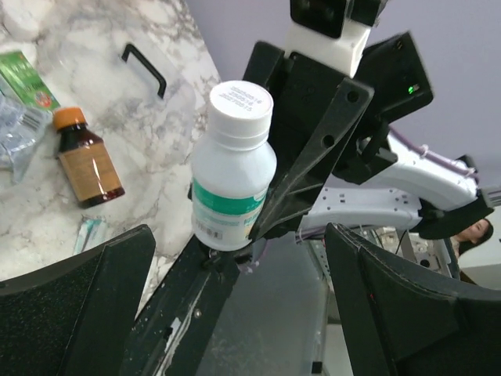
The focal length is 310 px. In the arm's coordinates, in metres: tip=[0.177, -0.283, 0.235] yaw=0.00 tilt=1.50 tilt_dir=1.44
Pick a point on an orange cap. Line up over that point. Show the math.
Orange cap: at (69, 117)
Where the gripper would land: (1, 289)
Gap right in the image ≈ -0.016 m (as if seen from straight overhead; perspective puts the point's pixel right of the landing spot)
Gap up in the image ≈ 0.156 m
Image right, in the arm's axes = (cos(yaw), sin(yaw)) = (cos(0.00), sin(0.00)) = (1.000, 0.000)
Image up, in the arm's axes = (-sin(yaw), cos(yaw)) = (0.000, 1.000)
Move = gap right × image right + gap up × image up = -0.016 × (1.000, 0.000) + 0.156 × (0.000, 1.000) = (-0.016, 0.156) m
Target = tip + move = (0.177, -0.283) + (-0.016, 0.156) = (0.161, -0.127) m
Length of the move = √((-0.016)² + 0.156²) = 0.157 m
Lined up already (within 0.02 m)? 0.157 ≥ 0.02, so no
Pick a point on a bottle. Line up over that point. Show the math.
Bottle: at (233, 176)
Where the gripper would land: (1, 289)
Gap right in the image ≈ -0.015 m (as if seen from straight overhead; perspective puts the point's pixel right of the landing spot)
Gap up in the image ≈ 0.020 m
Image right, in the arm's axes = (cos(yaw), sin(yaw)) = (cos(0.00), sin(0.00)) = (1.000, 0.000)
Image up, in the arm's axes = (-sin(yaw), cos(yaw)) = (0.000, 1.000)
Move = gap right × image right + gap up × image up = -0.015 × (1.000, 0.000) + 0.020 × (0.000, 1.000) = (-0.015, 0.020) m
Target = tip + move = (0.177, -0.283) + (-0.015, 0.020) = (0.162, -0.263) m
Length of the move = √((-0.015)² + 0.020²) = 0.025 m
Lined up already (within 0.02 m)? 0.025 ≥ 0.02, so no
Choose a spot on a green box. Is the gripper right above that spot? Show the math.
Green box: at (27, 78)
Where the gripper would land: (1, 289)
Gap right in the image ≈ -0.058 m (as if seen from straight overhead; perspective puts the point's pixel right of the landing spot)
Gap up in the image ≈ 0.175 m
Image right, in the arm's axes = (cos(yaw), sin(yaw)) = (cos(0.00), sin(0.00)) = (1.000, 0.000)
Image up, in the arm's axes = (-sin(yaw), cos(yaw)) = (0.000, 1.000)
Move = gap right × image right + gap up × image up = -0.058 × (1.000, 0.000) + 0.175 × (0.000, 1.000) = (-0.058, 0.175) m
Target = tip + move = (0.177, -0.283) + (-0.058, 0.175) = (0.119, -0.108) m
Length of the move = √((-0.058)² + 0.175²) = 0.184 m
Lined up (within 0.02 m)? 0.184 ≥ 0.02, so no
